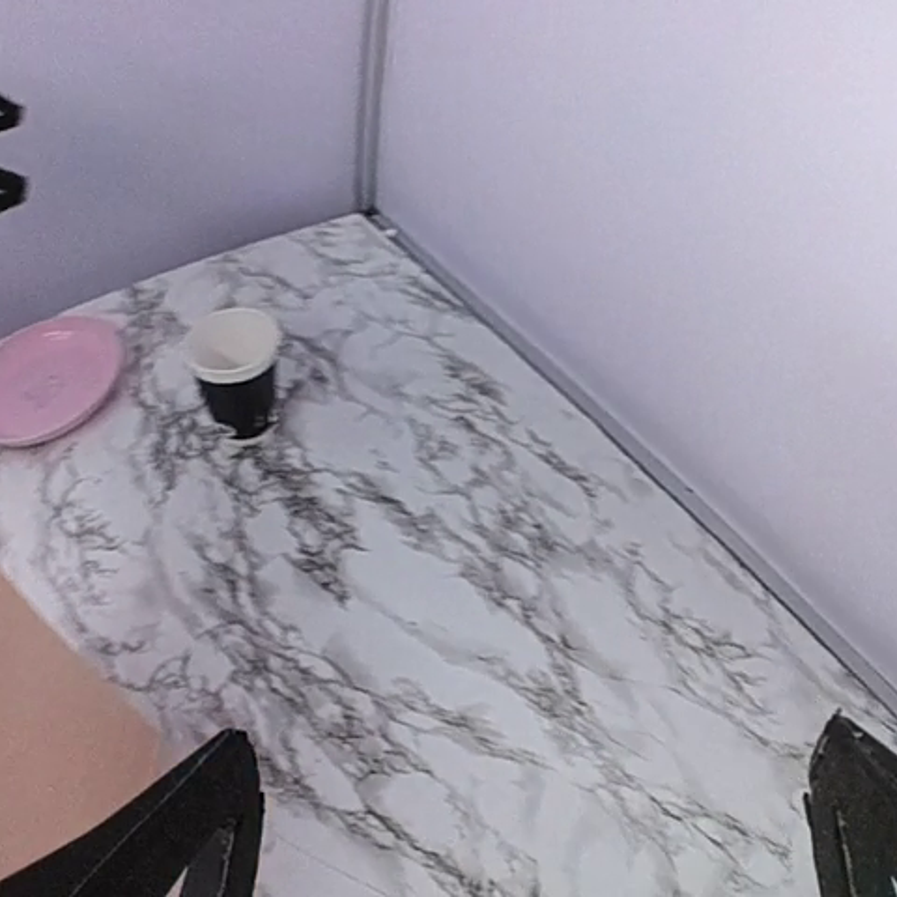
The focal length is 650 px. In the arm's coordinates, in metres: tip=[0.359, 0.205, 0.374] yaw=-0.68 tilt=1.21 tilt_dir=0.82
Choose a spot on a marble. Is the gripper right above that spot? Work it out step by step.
Marble: at (505, 681)
Going straight down, the gripper lands at: (432, 890)
Error right in the image ≈ 0.047 m
Error up in the image ≈ 0.163 m
Image right, in the arm's axes = (cos(yaw), sin(yaw)) = (cos(-0.68), sin(-0.68)) = (0.778, -0.629)
Image up, in the arm's axes = (-sin(yaw), cos(yaw)) = (0.629, 0.778)
Move = error right * image right + error up * image up = 0.047 * (0.778, -0.629) + 0.163 * (0.629, 0.778) = (0.139, 0.097) m
New position = tip + move = (0.359, 0.205) + (0.139, 0.097) = (0.498, 0.302) m
Length of the move = sqrt(0.139^2 + 0.097^2) = 0.169 m
Lined up (within 0.02 m)? 0.169 >= 0.02, so no
